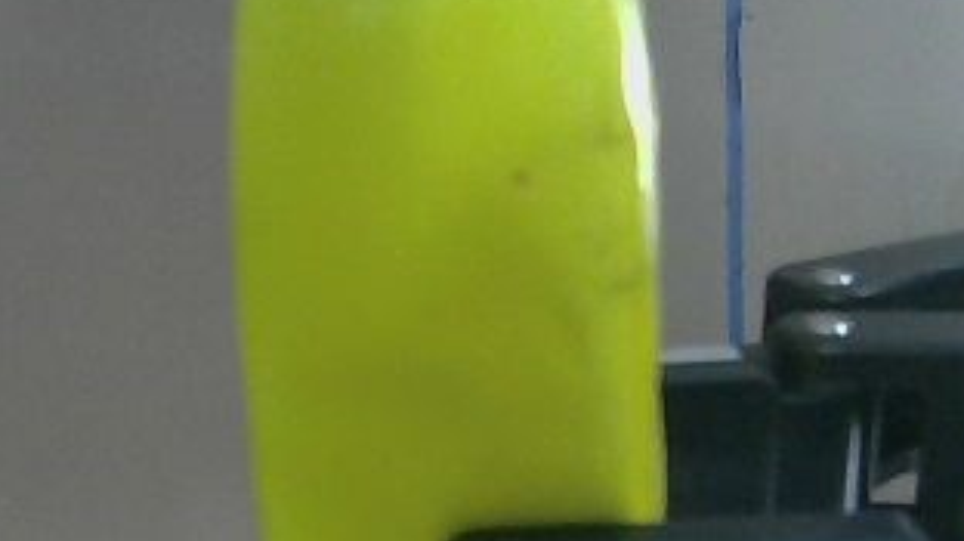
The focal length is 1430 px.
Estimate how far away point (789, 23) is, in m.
0.602
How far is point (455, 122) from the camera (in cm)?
11.8
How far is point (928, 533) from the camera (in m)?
0.115
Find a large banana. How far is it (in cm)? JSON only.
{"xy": [440, 122], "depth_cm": 11.8}
